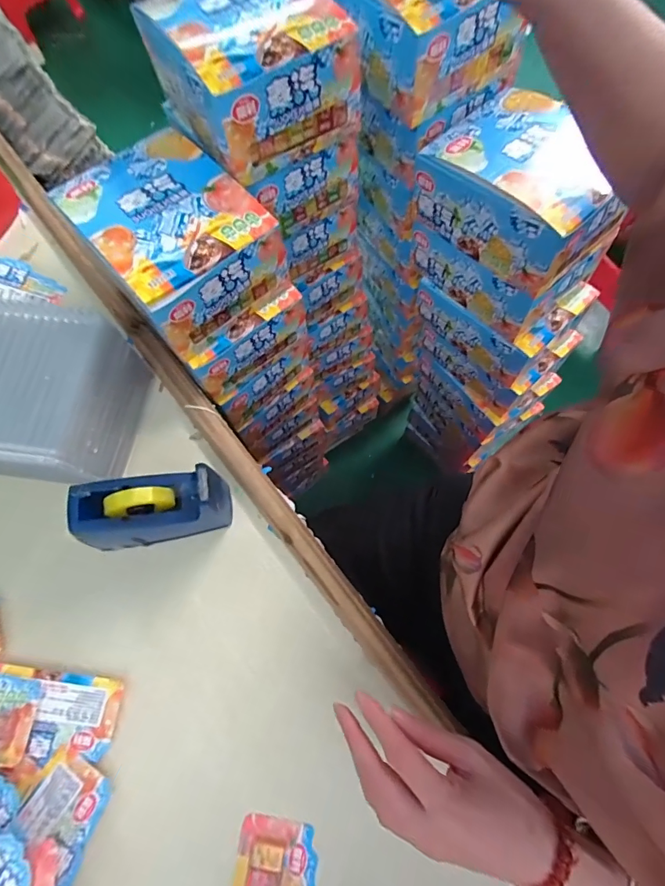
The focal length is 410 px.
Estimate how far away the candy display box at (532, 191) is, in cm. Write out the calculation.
Edge pixels: (442, 133), (554, 282)
Actual size: about 21.6 cm
Size in pixels = sqrt((554 - 442)^2 + (282 - 133)^2) = 186 px
Depth = focal length * actual size / size in pixels = 410 * 21.6 / 186 = 47.6 cm
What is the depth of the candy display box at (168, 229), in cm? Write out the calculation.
Edge pixels: (117, 154), (245, 309)
Actual size: about 21.4 cm
Size in pixels = sqrt((245 - 117)^2 + (309 - 154)^2) = 201 px
Depth = focal length * actual size / size in pixels = 410 * 21.4 / 201 = 43.7 cm
